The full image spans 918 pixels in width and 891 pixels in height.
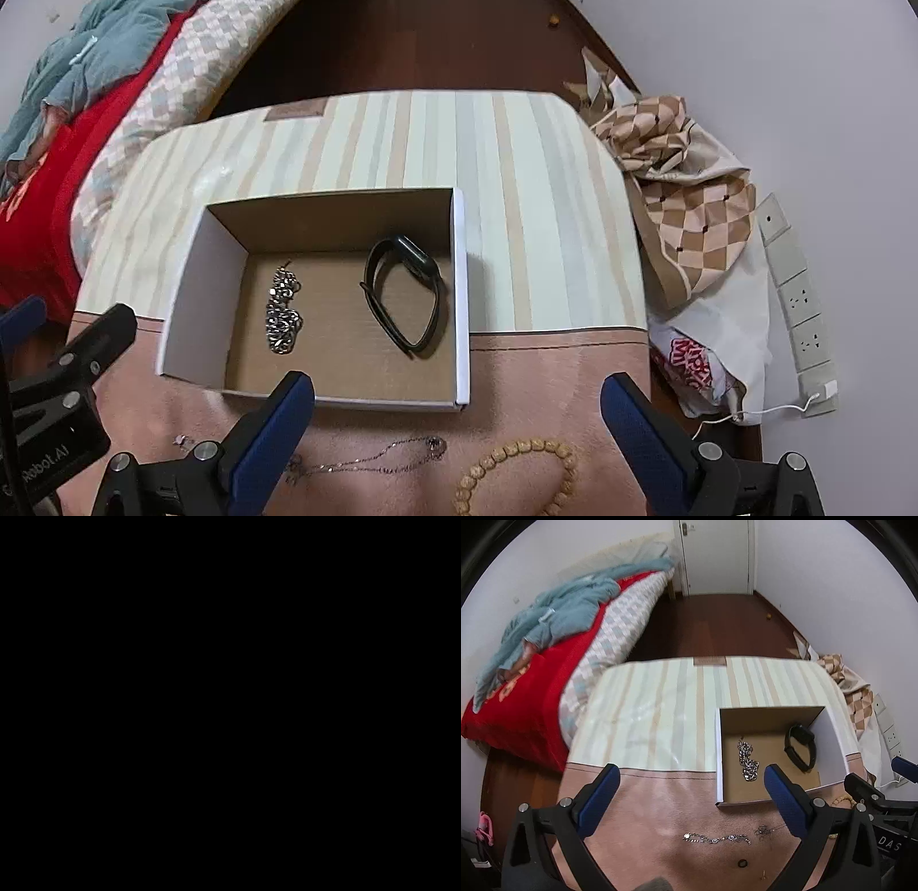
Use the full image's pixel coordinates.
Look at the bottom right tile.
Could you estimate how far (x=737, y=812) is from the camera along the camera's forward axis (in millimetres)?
211

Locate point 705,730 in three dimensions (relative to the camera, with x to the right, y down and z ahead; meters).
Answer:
(0.024, 0.026, 0.289)

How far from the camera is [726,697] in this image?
324 millimetres

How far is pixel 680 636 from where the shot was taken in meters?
1.271

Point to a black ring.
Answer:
[741, 863]

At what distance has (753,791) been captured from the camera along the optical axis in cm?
22.4

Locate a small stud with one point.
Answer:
(763,875)

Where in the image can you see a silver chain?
[748, 760]

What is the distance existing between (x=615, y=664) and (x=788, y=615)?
1518 millimetres

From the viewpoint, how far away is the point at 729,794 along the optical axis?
22.6 centimetres

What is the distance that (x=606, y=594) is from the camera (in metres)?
0.607

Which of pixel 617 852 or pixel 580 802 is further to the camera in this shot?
pixel 617 852

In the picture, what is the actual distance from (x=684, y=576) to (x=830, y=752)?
2.304 meters

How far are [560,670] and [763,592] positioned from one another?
218.2 centimetres

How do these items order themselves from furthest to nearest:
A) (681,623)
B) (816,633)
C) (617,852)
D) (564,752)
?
1. (681,623)
2. (816,633)
3. (564,752)
4. (617,852)

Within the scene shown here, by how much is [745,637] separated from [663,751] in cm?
123.5

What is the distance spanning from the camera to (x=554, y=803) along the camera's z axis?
0.611 meters

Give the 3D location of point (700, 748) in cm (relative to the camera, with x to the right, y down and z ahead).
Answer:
(1.5, 5.3, 27.2)

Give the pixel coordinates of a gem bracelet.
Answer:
(715, 839)

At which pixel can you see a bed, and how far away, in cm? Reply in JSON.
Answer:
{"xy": [546, 680], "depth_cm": 33.4}

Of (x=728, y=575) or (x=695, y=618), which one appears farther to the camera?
(x=728, y=575)

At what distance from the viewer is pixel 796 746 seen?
252 mm

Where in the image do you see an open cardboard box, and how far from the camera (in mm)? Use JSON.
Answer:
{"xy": [771, 711], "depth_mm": 226}
